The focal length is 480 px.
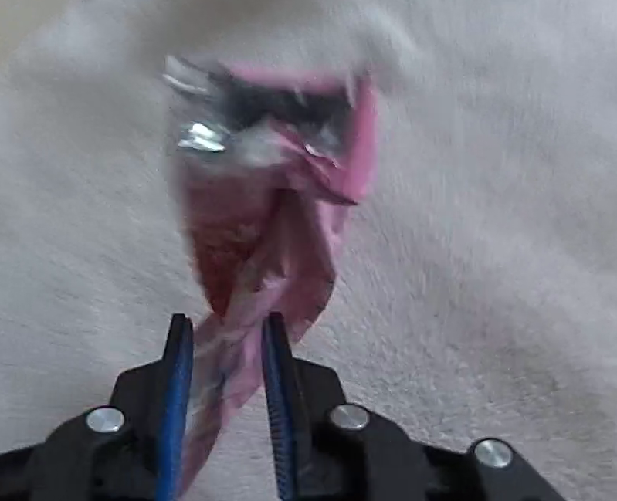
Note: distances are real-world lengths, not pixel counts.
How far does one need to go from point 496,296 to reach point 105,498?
0.144 m

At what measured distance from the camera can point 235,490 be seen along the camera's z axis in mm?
159

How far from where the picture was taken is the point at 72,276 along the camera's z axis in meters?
0.210

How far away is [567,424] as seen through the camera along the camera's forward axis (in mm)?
142

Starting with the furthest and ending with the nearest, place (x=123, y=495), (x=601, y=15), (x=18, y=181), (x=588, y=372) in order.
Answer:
(x=18, y=181)
(x=601, y=15)
(x=588, y=372)
(x=123, y=495)

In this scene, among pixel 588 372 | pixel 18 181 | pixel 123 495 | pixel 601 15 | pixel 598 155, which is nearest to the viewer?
pixel 123 495

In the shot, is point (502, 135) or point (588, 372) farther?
point (502, 135)

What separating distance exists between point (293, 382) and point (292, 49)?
19.0 cm

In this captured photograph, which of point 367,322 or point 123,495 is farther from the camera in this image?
point 367,322

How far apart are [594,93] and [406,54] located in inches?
3.75

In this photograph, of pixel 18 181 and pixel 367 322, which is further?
pixel 18 181

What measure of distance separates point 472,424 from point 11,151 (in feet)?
0.974

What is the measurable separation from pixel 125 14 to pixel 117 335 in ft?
0.738

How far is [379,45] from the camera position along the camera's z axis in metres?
0.220

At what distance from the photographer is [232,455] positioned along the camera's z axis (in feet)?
0.538

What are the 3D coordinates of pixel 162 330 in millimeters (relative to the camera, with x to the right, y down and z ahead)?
(-60, 34, 189)

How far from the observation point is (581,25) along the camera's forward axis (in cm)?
19.7

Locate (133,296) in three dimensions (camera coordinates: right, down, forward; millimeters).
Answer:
(-76, 21, 198)

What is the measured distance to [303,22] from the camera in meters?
0.237

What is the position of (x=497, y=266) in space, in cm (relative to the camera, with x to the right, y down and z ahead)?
(7.2, 0.7, 16.9)

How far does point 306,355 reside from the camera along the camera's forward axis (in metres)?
0.173

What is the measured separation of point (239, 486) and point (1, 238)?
7.53 inches

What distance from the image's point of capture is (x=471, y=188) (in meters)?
0.183
